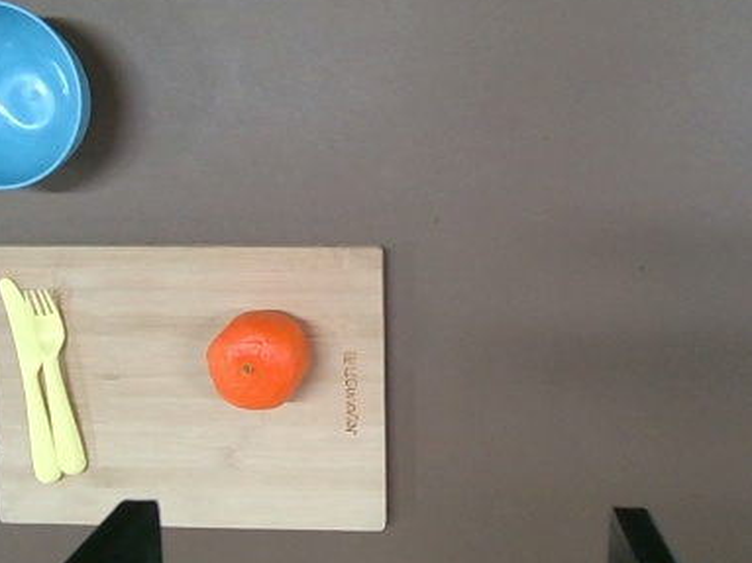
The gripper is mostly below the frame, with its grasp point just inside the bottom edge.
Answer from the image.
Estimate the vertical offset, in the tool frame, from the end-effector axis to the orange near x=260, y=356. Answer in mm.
down 40 mm
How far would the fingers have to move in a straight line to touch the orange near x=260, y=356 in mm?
approx. 405 mm
